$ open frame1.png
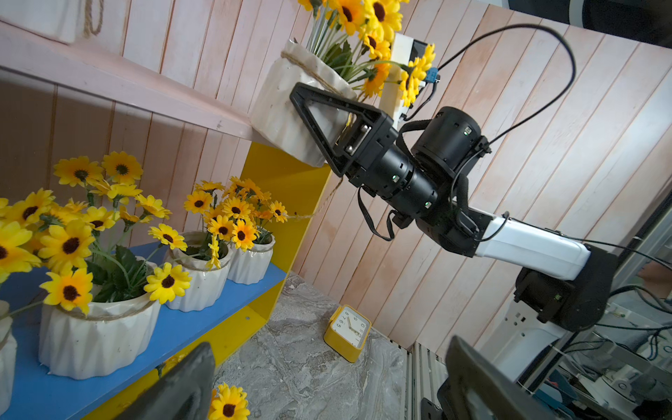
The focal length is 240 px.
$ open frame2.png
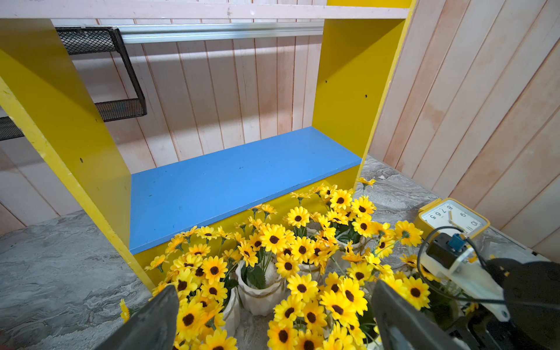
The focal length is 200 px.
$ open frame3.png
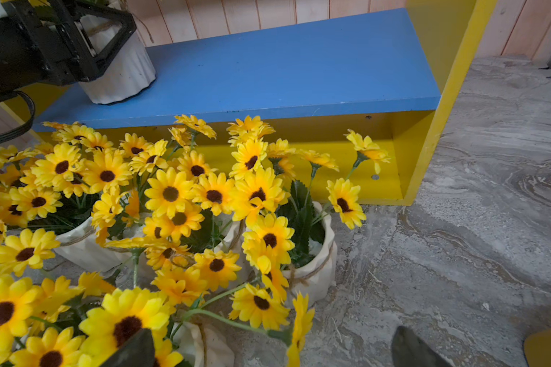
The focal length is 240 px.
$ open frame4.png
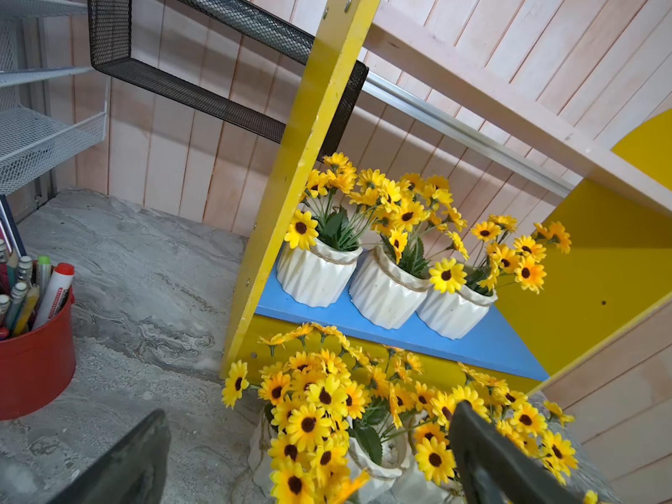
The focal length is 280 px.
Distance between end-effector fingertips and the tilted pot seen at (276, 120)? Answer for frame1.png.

6.9 inches

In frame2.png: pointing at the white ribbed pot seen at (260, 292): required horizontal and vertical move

0.9 inches to the left, 7.7 inches down

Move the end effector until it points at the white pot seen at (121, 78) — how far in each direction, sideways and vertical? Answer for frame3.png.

7.8 inches to the left, 3.2 inches up

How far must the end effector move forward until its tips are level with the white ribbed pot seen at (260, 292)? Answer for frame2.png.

5.3 inches

